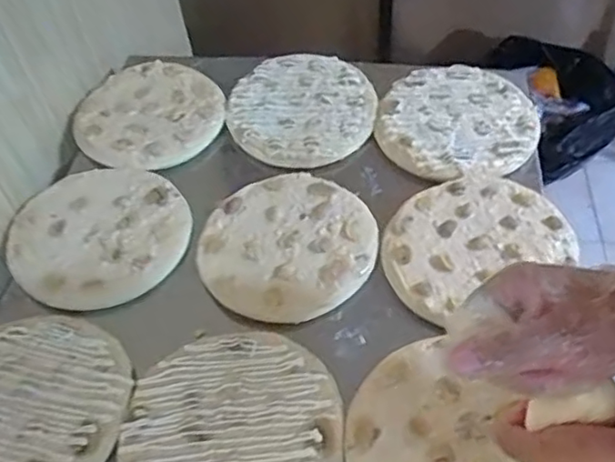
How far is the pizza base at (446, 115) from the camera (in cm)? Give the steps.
Edges: (374, 122), (540, 122)
Physical size ≈ 21.6 cm
Size in the image = 540 − 374 = 166 px
Focal length ≈ 610 px
Distance from the camera = focal length × physical size / size in the image = 610 × 21.6 / 166 = 79.4 cm
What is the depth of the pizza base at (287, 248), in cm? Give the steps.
Edges: (197, 245), (379, 245)
Physical size ≈ 20.7 cm
Size in the image = 379 − 197 = 182 px
Distance from the camera = focal length × physical size / size in the image = 610 × 20.7 / 182 = 69.4 cm
